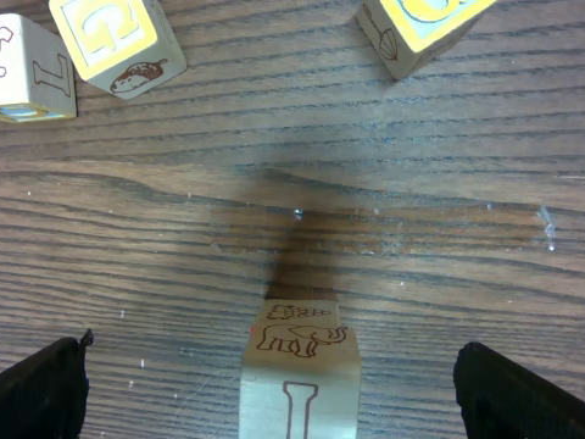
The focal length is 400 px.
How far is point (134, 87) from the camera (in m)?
0.151
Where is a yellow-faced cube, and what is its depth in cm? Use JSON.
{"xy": [414, 28], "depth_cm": 11.9}
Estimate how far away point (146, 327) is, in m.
0.167
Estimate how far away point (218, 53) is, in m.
0.156
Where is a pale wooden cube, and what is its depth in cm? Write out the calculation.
Position in the image: (301, 372)
Opposite edges: (243, 369), (361, 369)
Size in pixels = 361 - 243 = 118 px
Physical size ≈ 2.9 cm
Distance from the camera = focal length · physical size / size in pixels = 400 · 2.9 / 118 = 9.8 cm
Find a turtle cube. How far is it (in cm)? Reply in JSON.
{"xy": [9, 66], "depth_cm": 13.5}
